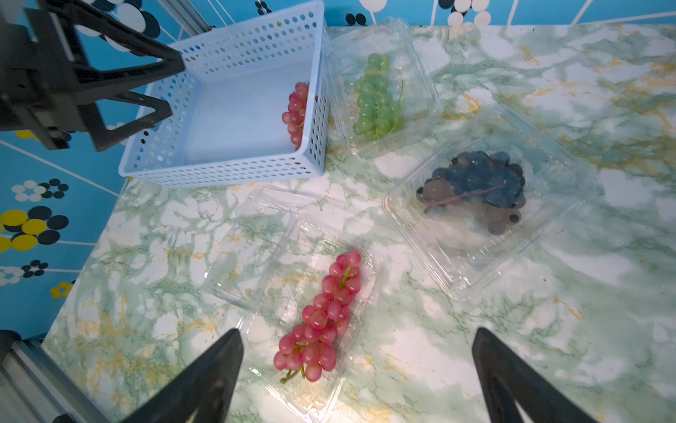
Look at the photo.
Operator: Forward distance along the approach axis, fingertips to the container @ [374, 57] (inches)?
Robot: 14.4
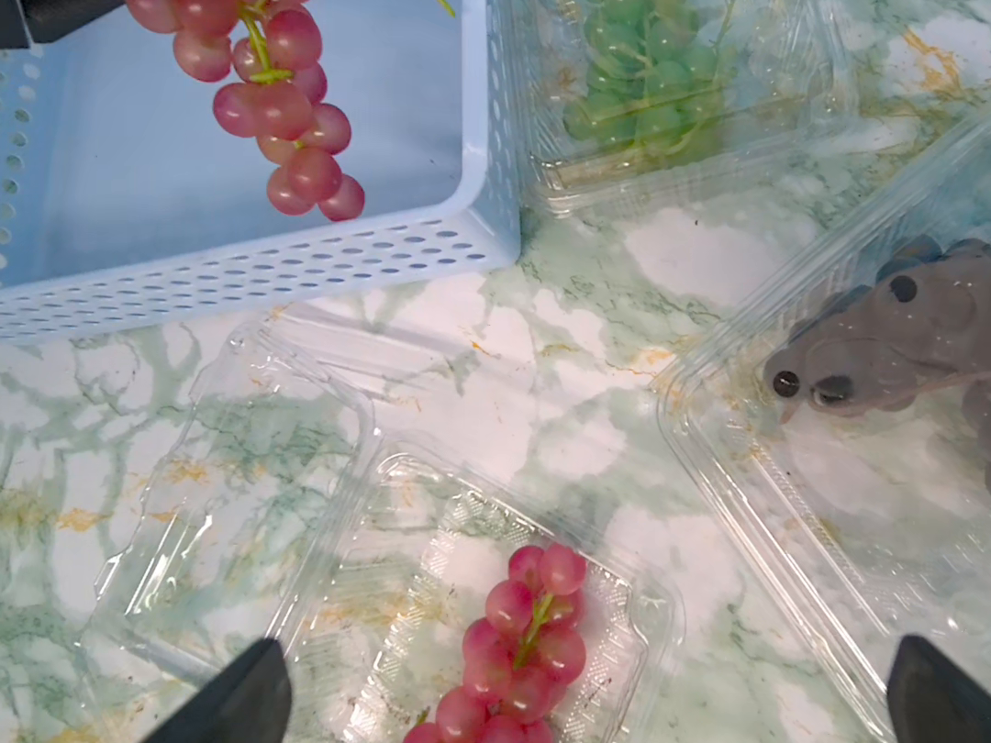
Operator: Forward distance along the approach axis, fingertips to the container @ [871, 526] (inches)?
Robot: 4.8
